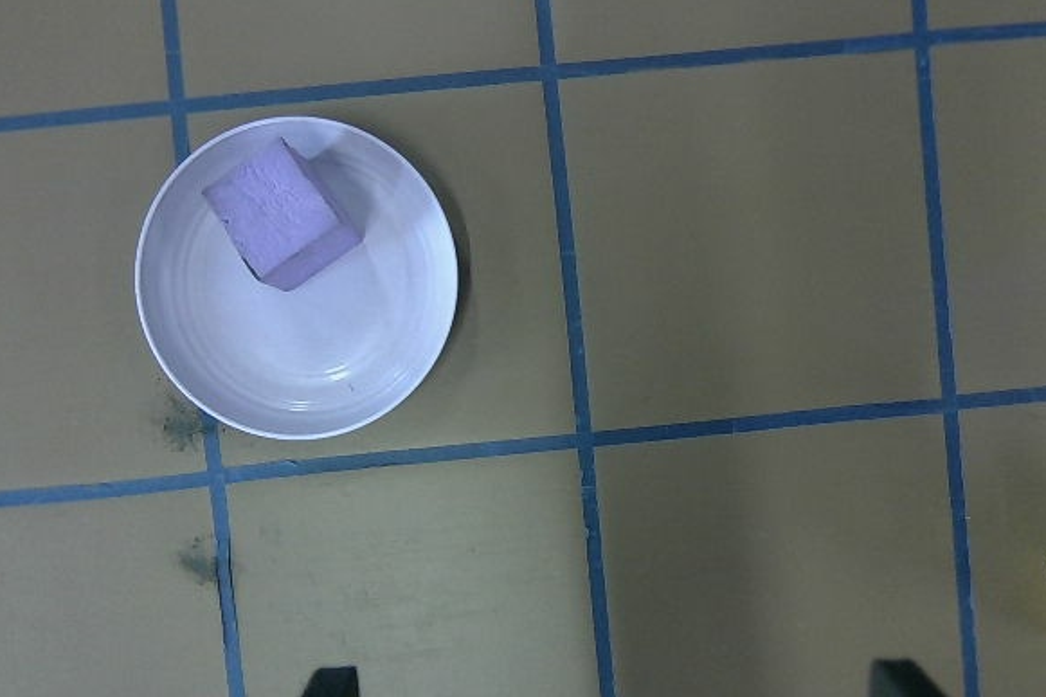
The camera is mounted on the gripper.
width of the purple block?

Somewhere near 5.9 centimeters.

